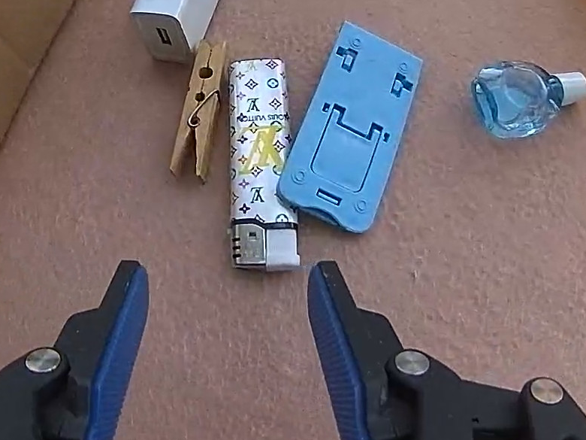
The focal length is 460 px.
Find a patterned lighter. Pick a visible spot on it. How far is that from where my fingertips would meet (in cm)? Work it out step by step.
Where the fingertips would meet: pixel (229, 281), depth ≈ 12.9 cm
Patterned lighter: pixel (263, 223), depth ≈ 15.6 cm
Forward = object depth - fingertip depth = 15.6 - 12.9 = 2.7 cm
Right of the fingertips ≈ 1.2 cm
Down from the fingertips ≈ -1.3 cm
Straight-line distance = sqrt(forward^2 + right^2 + down^2) = sqrt(2.7^2 + 1.2^2 + (-1.3)^2) = 3.2 cm
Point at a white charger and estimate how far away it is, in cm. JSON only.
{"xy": [176, 3], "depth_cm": 17.3}
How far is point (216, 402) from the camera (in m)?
0.142
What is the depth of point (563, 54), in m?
0.169
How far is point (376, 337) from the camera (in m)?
0.082
